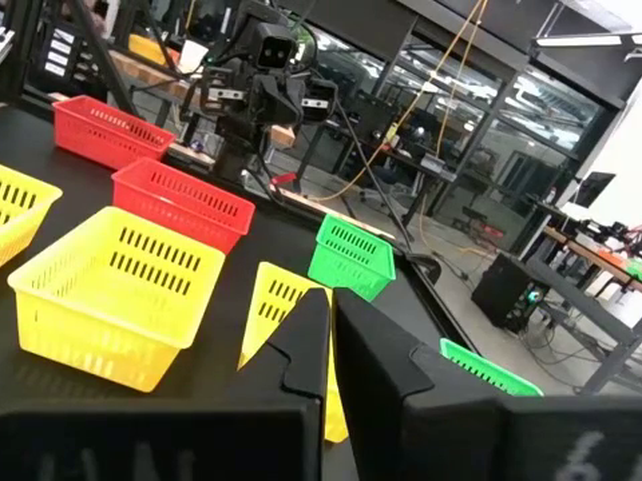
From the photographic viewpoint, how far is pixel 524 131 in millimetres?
4594

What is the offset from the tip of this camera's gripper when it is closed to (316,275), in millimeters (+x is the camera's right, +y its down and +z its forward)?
(-11, 28, 466)

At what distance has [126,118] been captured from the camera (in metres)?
0.657

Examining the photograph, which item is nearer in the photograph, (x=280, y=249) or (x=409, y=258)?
(x=280, y=249)

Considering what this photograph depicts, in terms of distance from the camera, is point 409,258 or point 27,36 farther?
point 409,258

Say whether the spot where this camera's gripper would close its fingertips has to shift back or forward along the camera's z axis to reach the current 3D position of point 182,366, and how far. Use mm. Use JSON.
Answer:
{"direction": "forward", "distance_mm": 218}

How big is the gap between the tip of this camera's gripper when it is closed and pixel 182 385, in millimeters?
243

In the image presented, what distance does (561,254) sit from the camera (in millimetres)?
3781

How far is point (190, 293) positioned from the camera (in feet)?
1.286

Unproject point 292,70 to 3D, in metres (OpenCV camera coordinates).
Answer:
(-0.038, -0.220, 0.562)

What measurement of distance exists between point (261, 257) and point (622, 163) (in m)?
4.349

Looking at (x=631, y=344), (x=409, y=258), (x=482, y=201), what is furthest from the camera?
(x=482, y=201)

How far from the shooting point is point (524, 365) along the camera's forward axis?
299.7cm

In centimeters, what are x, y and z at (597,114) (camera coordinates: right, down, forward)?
(279.4, -128.3, 456.7)

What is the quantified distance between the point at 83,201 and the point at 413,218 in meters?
4.548

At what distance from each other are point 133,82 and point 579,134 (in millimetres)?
4546

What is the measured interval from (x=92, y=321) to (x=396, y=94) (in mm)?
4441

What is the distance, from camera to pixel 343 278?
0.567 m

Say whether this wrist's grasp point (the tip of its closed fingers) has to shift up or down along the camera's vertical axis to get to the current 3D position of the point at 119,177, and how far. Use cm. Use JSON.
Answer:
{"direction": "up", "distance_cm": 8.5}

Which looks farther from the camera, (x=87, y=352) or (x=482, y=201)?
(x=482, y=201)

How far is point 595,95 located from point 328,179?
2.824 m

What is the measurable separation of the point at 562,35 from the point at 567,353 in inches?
109.48

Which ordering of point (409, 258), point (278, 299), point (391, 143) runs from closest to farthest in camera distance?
1. point (278, 299)
2. point (409, 258)
3. point (391, 143)

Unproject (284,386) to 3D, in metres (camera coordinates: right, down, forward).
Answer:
(-0.005, 0.021, 0.061)

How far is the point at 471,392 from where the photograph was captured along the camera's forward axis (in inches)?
2.42

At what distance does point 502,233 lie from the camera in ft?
16.048

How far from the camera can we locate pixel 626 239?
334.3cm
